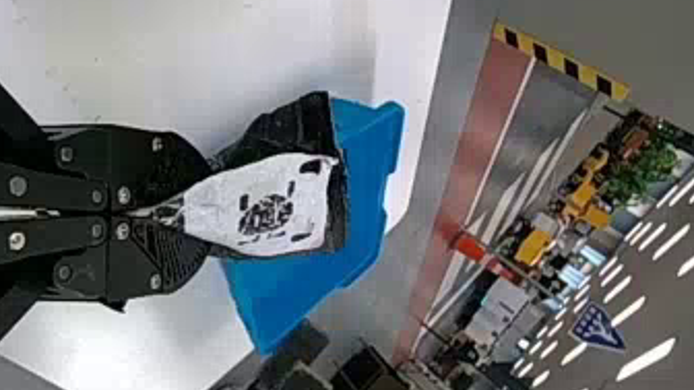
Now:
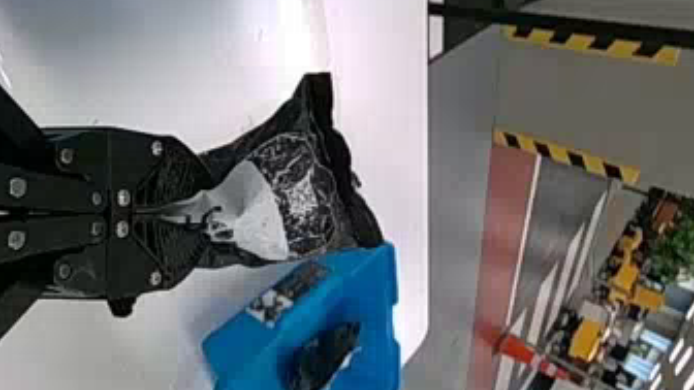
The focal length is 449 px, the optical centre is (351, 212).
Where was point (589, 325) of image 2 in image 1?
[539, 234]
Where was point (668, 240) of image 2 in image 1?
[629, 166]
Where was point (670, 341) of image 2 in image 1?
[604, 257]
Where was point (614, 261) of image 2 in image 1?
[576, 178]
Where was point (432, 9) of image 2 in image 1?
out of view
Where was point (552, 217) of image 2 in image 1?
[529, 127]
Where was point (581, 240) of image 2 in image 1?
[550, 155]
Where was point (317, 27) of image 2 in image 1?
out of view
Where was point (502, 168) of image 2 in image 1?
[494, 67]
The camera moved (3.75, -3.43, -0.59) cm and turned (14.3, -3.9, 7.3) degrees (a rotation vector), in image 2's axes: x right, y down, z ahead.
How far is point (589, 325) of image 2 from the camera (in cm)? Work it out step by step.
Same point in image 1: (539, 234)
Lens distortion: small
With the camera's turn undone = (539, 234) rotated by (-14.3, 3.9, -7.3) degrees = (593, 324)
Disparity in x = 593 - 589 = 4 px, too small to triangulate
Depth by eye ≈ 732.5 cm
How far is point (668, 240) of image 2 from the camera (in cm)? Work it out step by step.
Same point in image 1: (629, 166)
Lens distortion: small
With the camera's turn undone = (629, 166) rotated by (-14.3, 3.9, -7.3) degrees = (671, 240)
Disparity in x = 671 - 668 = 3 px, too small to triangulate
Depth by eye ≈ 935.0 cm
